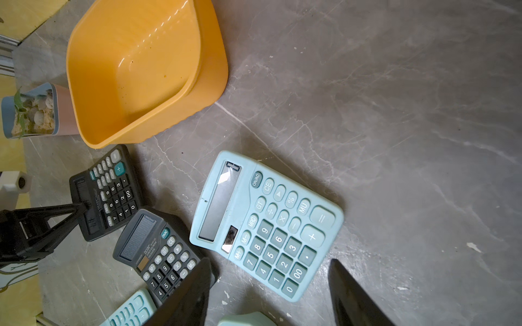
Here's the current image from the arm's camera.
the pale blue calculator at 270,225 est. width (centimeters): 14.8
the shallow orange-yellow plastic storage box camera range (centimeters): 29.9
